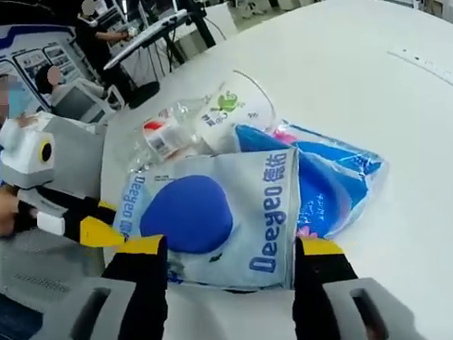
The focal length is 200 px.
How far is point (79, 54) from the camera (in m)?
3.498
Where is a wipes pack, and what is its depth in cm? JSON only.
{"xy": [225, 209], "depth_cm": 14.0}
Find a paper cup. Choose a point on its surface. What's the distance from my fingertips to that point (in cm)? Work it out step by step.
Where the fingertips would meet: at (241, 229), depth ≈ 12.8 cm
Paper cup: at (240, 102), depth ≈ 19.5 cm
Ahead = object depth − fingertip depth = 19.5 − 12.8 = 6.7 cm
Right of the fingertips ≈ 0.4 cm
Down from the fingertips ≈ -10.3 cm
Distance = √(ahead² + right² + down²) = √(6.7² + 0.4² + (-10.3)²) = 12.3 cm
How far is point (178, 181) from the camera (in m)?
0.190
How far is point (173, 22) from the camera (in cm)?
42.4
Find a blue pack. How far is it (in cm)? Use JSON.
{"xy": [340, 174], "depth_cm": 12.0}
